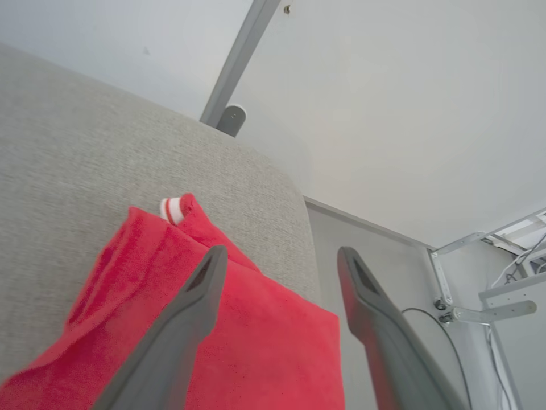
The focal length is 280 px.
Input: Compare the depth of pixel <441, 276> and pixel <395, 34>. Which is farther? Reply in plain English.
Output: Pixel <441, 276> is farther.
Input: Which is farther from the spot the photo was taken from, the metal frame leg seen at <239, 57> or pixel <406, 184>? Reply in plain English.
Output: Pixel <406, 184> is further.
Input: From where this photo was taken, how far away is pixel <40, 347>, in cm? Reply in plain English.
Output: The depth is 14.7 centimeters.
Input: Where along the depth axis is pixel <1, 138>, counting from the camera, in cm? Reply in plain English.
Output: Approximately 19.0 centimeters.
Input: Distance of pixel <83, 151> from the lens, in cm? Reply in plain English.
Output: 22.0 centimeters.
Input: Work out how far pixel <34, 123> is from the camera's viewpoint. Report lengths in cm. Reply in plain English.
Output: It's roughly 20.9 centimeters from the lens.
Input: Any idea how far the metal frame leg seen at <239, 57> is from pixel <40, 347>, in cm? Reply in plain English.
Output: It comes to 44.0 centimeters.
